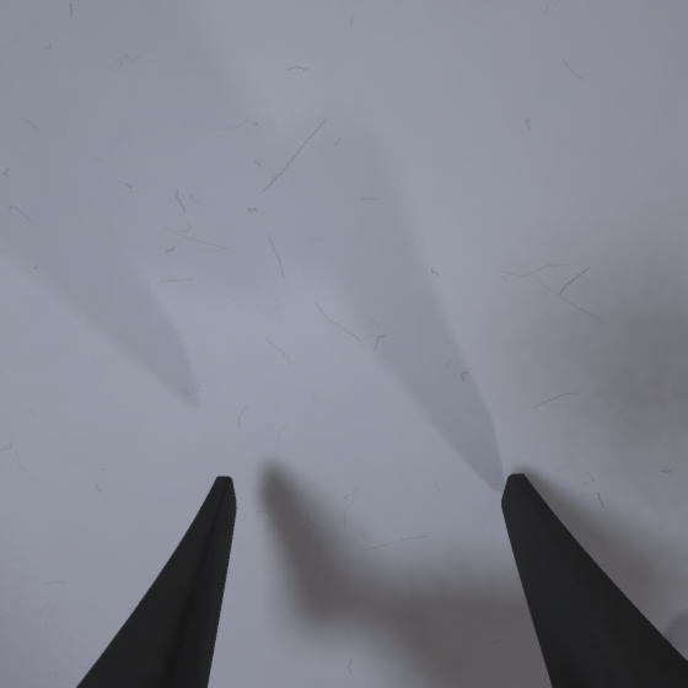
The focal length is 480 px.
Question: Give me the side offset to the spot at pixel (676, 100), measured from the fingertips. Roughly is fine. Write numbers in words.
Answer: right eight centimetres

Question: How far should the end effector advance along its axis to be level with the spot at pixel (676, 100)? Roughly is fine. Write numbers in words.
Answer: five centimetres

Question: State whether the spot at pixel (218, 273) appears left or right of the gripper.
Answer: left

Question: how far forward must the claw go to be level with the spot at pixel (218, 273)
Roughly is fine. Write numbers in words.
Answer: five centimetres

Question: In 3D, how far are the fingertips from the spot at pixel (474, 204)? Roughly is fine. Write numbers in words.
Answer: nine centimetres

